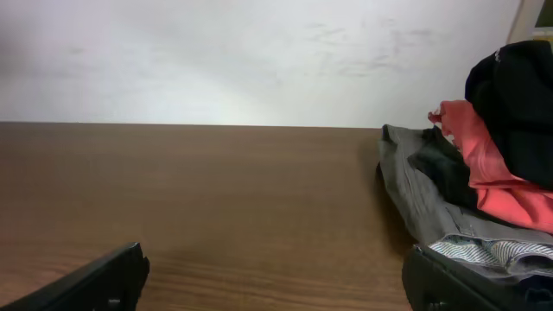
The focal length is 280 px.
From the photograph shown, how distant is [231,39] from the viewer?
0.559 m

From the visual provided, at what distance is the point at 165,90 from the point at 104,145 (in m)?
0.174

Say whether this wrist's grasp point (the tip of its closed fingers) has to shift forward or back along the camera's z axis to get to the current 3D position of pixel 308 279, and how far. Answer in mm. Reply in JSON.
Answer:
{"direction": "forward", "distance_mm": 191}

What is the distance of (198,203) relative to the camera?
40.1 centimetres

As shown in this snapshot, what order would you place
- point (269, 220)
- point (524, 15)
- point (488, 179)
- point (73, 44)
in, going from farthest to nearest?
point (73, 44)
point (524, 15)
point (269, 220)
point (488, 179)

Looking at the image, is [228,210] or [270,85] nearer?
[228,210]

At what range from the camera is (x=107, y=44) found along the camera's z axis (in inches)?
23.54

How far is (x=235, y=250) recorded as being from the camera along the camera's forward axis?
0.322 m

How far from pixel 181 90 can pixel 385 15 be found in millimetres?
441

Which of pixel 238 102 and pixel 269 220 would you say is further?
pixel 238 102

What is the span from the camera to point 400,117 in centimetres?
59.1

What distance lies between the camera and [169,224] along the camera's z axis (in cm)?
36.5

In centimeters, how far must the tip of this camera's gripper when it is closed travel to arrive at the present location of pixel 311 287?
21.0

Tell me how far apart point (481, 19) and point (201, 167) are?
55.3cm

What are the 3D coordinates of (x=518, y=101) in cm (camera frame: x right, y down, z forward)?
(23.5, -5.1, 26.7)

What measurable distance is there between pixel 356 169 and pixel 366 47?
0.796 feet

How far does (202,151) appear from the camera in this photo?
538 millimetres

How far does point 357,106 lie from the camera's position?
59.2 cm

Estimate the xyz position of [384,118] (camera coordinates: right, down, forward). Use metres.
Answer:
(0.237, -0.076, 0.597)

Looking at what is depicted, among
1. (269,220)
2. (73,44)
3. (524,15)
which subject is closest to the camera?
(269,220)

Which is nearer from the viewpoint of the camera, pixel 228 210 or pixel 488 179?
pixel 488 179

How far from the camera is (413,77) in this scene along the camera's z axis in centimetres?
54.8

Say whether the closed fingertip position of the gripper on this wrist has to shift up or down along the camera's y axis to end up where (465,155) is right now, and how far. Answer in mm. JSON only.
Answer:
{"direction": "up", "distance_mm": 34}

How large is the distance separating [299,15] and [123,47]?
378 millimetres

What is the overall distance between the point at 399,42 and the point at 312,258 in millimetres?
433

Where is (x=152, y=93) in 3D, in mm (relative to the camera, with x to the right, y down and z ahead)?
(-278, -140, 640)

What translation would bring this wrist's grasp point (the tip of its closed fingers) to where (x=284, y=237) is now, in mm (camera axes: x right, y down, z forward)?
(13, 65, 243)
